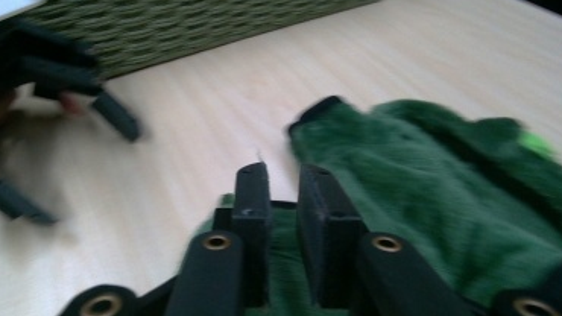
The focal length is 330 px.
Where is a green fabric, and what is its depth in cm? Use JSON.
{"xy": [489, 243], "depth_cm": 15.1}
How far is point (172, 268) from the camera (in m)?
0.196
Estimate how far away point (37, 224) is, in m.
0.216
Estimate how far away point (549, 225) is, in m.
0.191
